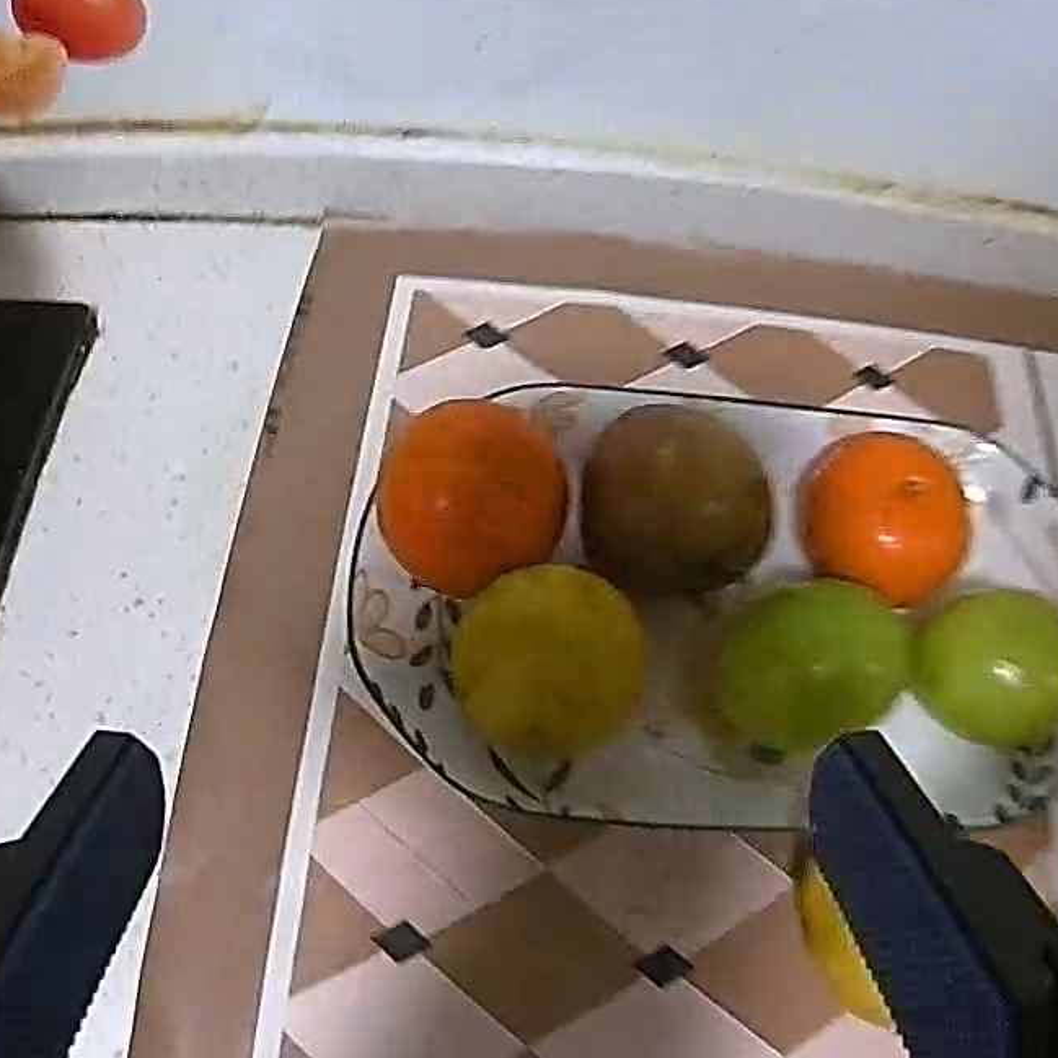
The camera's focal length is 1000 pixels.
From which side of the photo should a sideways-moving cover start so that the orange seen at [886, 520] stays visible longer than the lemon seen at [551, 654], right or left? Left
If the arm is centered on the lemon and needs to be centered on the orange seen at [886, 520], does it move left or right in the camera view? Right
